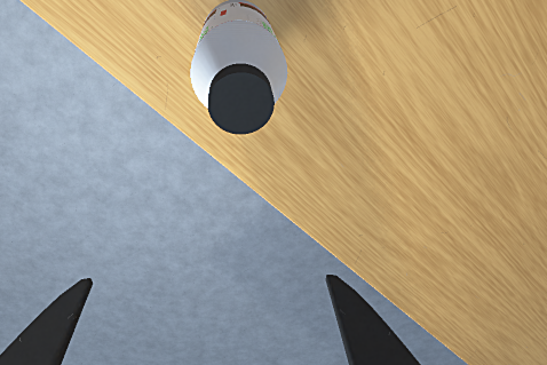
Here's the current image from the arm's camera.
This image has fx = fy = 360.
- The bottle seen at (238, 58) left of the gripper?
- no
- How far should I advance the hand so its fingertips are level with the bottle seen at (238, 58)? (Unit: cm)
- ~7.5 centimeters
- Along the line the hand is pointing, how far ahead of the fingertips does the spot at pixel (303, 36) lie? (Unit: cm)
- ~18.8 centimeters
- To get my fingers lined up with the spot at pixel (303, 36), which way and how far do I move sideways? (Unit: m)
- right by 0.064 meters
